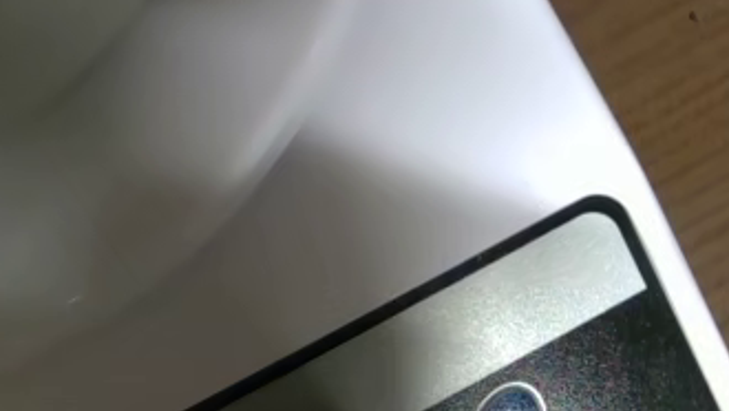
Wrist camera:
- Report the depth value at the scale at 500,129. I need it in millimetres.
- 100mm
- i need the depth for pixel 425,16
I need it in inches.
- 4.0in
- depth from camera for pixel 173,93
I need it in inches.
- 3.7in
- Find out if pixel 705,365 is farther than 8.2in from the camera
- no
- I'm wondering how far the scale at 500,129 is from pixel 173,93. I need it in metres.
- 0.044m
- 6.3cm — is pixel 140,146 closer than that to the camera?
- no
